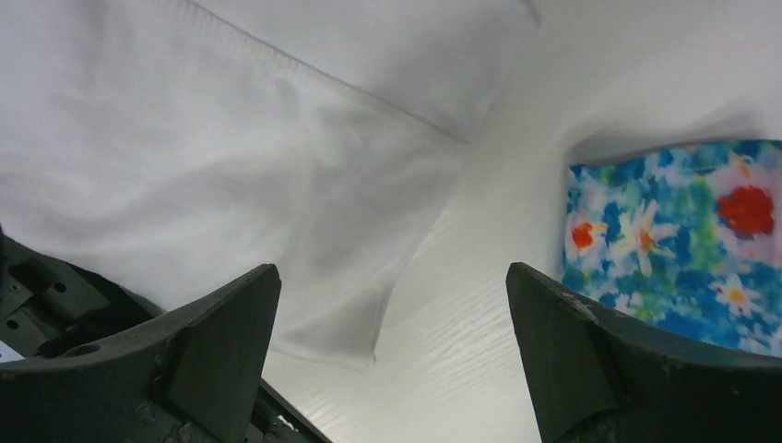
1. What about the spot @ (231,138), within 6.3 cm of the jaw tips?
No
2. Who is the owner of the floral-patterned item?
The photo does not show who owns the floral-patterned item, so this cannot be determined.
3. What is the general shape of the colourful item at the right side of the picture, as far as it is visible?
The visible part of the item appears roughly rectangular.
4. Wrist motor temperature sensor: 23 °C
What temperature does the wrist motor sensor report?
The wrist motor sensor reports a temperature of 23 °C.
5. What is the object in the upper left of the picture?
A piece of white fabric
